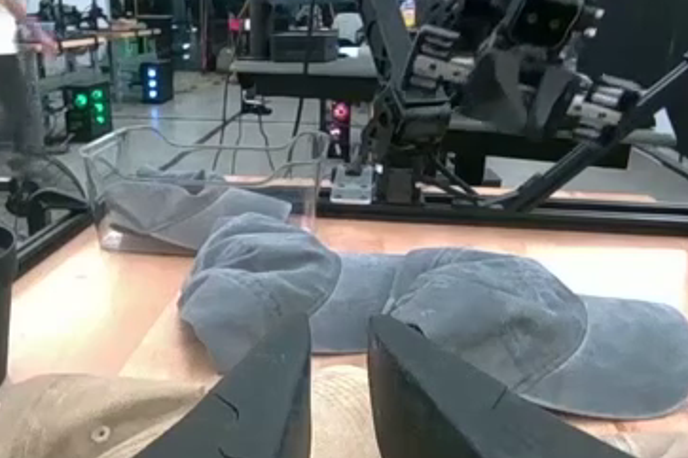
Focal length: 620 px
**Is the tan hat at x=72, y=421 still farther away than 6 centimetres along the line the tool tip is pointing?**
yes

**To center the tan hat at x=72, y=421 on the gripper's axis, what sideways and vertical motion is required? Round it. Write numbers in words.**
left: ten centimetres, down: twelve centimetres

